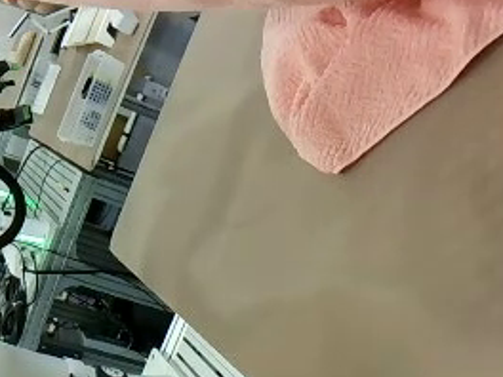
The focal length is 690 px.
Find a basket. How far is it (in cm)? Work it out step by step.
Pixel: (98, 88)
Edges: (77, 143), (111, 56)
Apparent span = sqrt((111 - 77)^2 + (143 - 56)^2) = 93 px
Physical span ≈ 27.4 cm
Distance = focal length * physical span / apparent span = 690 * 27.4 / 93 = 203.3 cm
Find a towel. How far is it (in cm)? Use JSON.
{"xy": [378, 19], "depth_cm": 63.7}
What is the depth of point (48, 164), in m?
2.230
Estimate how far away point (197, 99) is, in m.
1.049
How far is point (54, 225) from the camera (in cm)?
201.2
